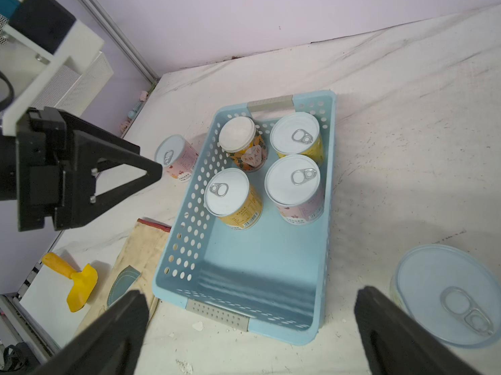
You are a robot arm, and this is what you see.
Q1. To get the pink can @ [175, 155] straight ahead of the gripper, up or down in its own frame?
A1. down

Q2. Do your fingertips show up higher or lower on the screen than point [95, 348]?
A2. Higher.

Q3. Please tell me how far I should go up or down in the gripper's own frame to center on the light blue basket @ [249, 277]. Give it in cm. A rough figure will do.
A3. 19 down

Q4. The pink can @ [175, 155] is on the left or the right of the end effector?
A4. left

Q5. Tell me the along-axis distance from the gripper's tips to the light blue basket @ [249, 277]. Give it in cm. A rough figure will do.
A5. 17

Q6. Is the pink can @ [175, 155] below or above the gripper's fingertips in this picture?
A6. Above.

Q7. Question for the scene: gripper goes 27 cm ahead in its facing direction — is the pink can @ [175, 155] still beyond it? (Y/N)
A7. Y.

